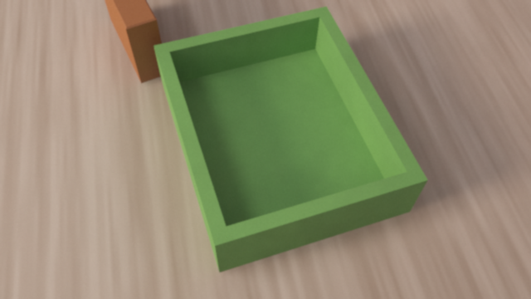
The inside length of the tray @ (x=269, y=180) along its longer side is 0.106 metres.
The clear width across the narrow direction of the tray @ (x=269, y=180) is 0.086 metres.
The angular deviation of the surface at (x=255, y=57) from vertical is 0°.
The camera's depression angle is 57°.
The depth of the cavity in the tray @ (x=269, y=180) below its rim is 0.025 metres.
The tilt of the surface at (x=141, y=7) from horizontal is 0°.
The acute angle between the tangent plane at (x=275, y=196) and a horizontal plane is 0°.
